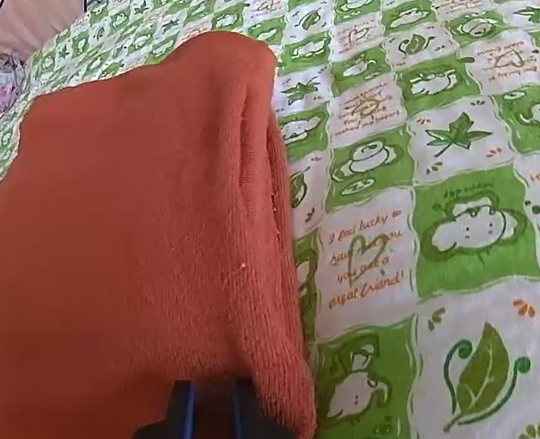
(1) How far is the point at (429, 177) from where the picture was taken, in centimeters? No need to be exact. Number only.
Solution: 14
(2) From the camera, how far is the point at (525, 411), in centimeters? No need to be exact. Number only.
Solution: 7
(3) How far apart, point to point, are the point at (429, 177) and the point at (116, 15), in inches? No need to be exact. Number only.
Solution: 21
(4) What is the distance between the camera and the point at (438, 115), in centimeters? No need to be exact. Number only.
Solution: 16
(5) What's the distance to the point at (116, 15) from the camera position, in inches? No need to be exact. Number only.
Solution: 20
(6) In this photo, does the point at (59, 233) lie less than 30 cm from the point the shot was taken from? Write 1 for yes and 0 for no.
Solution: 1
